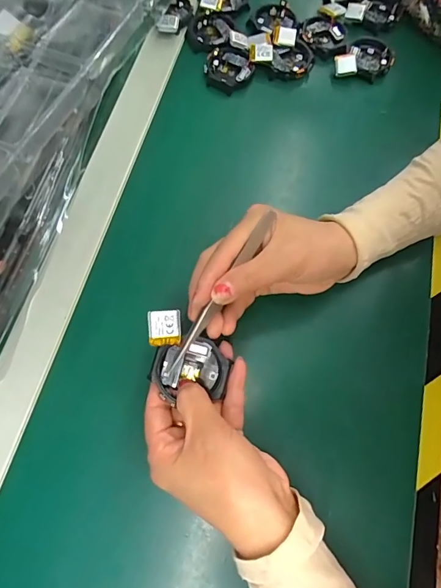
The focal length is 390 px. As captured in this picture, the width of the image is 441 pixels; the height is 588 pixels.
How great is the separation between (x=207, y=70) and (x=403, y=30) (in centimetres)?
22.4

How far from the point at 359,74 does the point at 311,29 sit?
77mm

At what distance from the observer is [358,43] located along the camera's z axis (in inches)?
16.60

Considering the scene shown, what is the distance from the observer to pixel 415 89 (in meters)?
0.41

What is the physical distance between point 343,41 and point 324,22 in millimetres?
31

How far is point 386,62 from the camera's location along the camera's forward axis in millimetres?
409

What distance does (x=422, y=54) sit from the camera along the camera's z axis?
41.9cm

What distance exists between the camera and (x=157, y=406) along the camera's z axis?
0.26 m

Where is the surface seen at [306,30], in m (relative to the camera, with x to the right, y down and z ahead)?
(0.093, -0.285, 0.421)

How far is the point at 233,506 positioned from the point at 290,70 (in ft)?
1.32

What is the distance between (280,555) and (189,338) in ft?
0.44

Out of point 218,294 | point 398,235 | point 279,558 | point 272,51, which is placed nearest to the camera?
point 279,558

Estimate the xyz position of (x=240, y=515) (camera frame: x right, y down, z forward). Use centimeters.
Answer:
(1.1, 11.8, 20.8)

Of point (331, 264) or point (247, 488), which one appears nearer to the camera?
point (247, 488)

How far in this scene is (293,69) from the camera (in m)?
0.40

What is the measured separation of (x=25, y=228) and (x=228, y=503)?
25.6 cm

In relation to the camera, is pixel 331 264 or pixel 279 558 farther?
pixel 331 264

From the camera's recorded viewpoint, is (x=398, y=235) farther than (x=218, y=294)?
Yes

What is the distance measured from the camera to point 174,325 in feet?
0.87

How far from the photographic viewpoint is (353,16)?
0.43m

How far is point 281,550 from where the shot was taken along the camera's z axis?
0.20 m

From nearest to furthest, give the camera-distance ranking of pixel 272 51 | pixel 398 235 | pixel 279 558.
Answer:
pixel 279 558, pixel 398 235, pixel 272 51

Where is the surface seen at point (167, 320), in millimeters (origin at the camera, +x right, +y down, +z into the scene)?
(-36, 18, 264)
